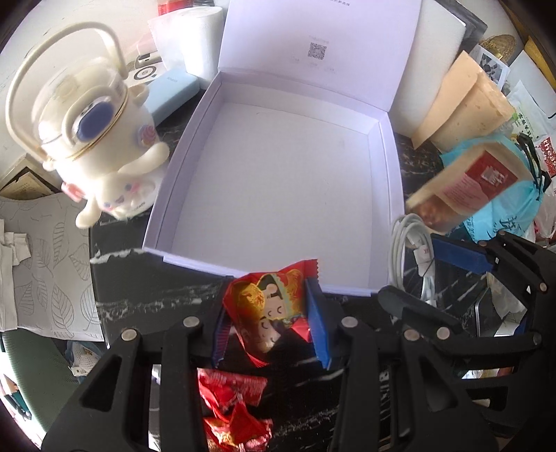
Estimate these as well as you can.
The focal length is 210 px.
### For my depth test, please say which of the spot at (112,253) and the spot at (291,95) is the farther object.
the spot at (291,95)

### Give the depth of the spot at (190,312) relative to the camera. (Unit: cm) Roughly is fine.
18 centimeters

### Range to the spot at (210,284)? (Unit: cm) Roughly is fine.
19 centimeters

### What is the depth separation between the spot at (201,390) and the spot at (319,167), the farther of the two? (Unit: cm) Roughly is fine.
9 centimeters

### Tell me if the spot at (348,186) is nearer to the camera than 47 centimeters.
yes

